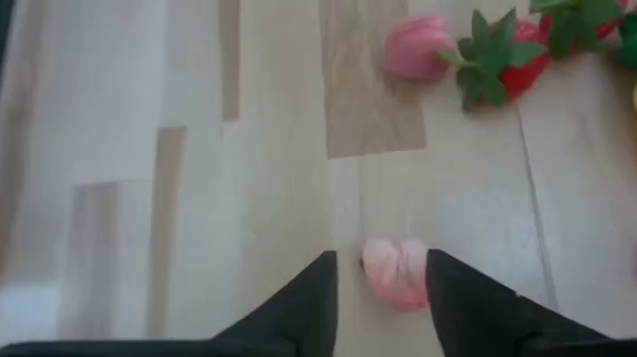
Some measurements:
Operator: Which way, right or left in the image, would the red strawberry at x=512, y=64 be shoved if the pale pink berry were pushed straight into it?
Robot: Right
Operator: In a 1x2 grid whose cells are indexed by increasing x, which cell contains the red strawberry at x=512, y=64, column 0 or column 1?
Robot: Column 1
